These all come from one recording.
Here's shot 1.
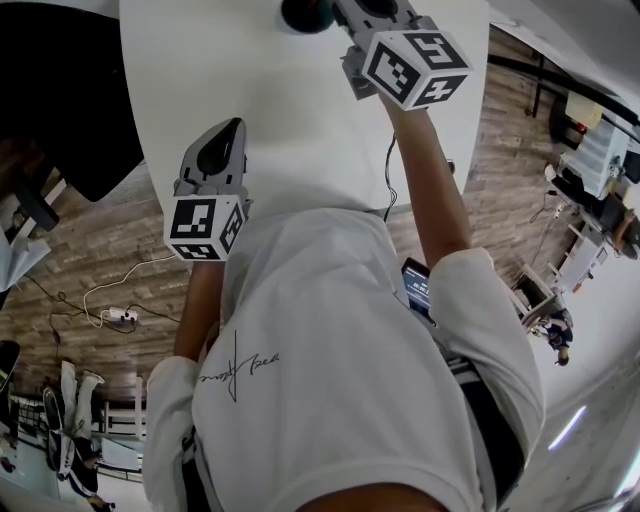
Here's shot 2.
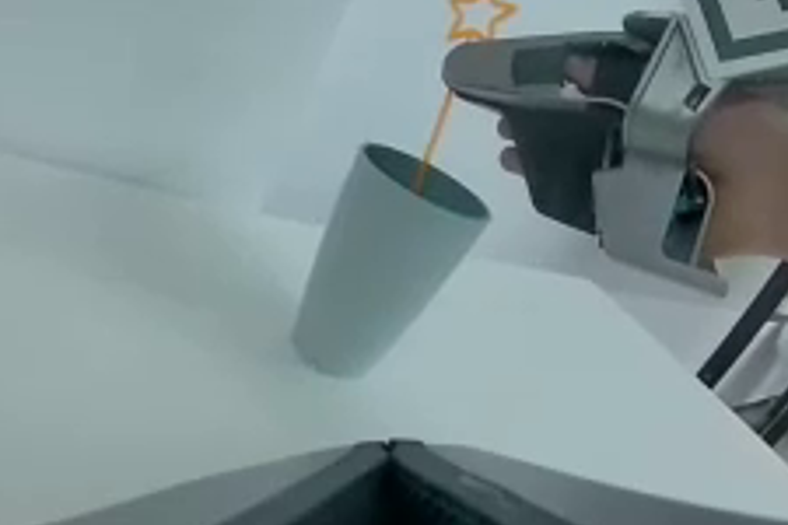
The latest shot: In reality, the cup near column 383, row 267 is 7 cm wide.
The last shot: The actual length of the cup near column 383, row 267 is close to 14 cm.
